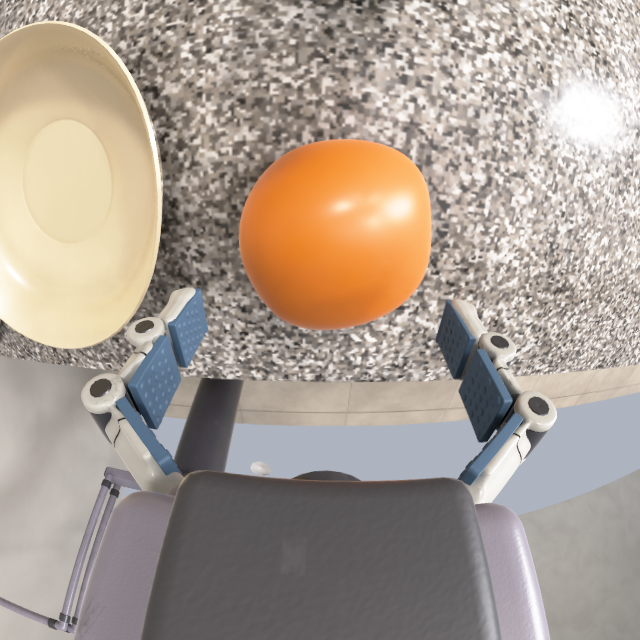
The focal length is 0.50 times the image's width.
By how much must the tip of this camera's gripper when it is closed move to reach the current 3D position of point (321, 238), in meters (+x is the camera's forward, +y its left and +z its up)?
(-0.004, 0.001, 0.032)

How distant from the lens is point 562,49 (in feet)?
0.460

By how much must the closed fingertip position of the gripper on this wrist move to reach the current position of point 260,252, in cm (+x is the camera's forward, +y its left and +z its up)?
(0.8, 3.0, 2.9)

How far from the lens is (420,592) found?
0.76 inches

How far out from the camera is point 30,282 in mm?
224

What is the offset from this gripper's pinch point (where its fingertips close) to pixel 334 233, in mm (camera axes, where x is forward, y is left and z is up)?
(-5, -5, 34)

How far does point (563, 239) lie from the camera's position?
23.7 cm

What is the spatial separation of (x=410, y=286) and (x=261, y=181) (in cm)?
10.0

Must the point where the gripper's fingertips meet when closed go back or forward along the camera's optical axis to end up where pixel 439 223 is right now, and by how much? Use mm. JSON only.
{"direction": "forward", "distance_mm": 94}

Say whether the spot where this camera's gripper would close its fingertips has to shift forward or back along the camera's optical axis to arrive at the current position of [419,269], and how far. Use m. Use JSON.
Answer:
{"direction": "forward", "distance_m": 0.031}

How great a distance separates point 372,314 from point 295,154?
0.322 feet

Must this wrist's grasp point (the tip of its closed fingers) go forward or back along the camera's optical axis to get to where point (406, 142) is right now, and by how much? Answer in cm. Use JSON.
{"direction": "forward", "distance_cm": 6.0}

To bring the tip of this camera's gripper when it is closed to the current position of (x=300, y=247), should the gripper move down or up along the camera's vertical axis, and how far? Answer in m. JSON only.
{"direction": "up", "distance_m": 0.029}

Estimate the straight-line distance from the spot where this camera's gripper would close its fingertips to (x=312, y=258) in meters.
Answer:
0.025

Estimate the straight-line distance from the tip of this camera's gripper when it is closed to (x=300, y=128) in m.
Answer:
0.141

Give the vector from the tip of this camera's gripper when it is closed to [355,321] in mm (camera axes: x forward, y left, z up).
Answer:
(42, -19, -4)

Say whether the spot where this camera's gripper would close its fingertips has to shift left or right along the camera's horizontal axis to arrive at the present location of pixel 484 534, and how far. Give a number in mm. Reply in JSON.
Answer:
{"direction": "right", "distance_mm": 26}

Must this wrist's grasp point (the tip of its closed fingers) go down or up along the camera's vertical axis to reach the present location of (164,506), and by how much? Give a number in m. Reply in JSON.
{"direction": "down", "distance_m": 0.034}

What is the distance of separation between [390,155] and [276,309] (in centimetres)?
10.4

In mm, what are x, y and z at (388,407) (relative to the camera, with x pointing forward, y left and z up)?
(1723, -382, -487)
